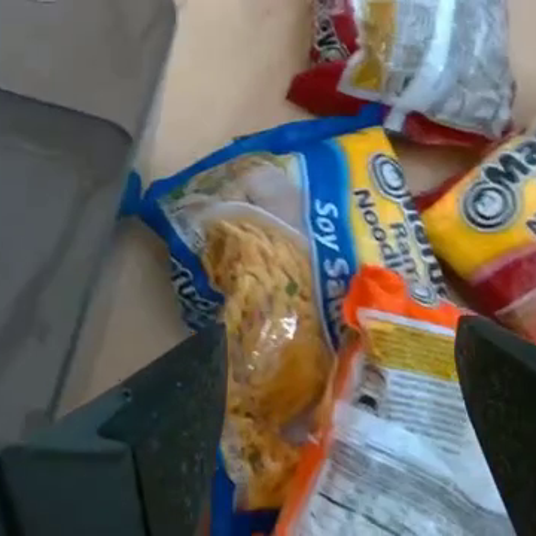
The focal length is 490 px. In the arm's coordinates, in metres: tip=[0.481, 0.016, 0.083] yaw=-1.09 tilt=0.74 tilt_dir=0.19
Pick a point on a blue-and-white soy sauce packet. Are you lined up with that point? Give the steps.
Blue-and-white soy sauce packet: at (274, 283)
Where the gripper would land, going straight down: (278, 378)
Error right in the image ≈ -0.004 m
Error up in the image ≈ 0.029 m
Image right, in the arm's axes = (cos(yaw), sin(yaw)) = (cos(-1.09), sin(-1.09)) = (0.462, -0.887)
Image up, in the arm's axes = (-sin(yaw), cos(yaw)) = (0.887, 0.462)
Move = error right × image right + error up × image up = -0.004 × (0.462, -0.887) + 0.029 × (0.887, 0.462) = (0.024, 0.017) m
Goal = tip + move = (0.481, 0.016) + (0.024, 0.017) = (0.505, 0.033) m
Distance to move = √(0.024² + 0.017²) = 0.029 m
Lined up (within 0.02 m)? 0.029 ≥ 0.02, so no
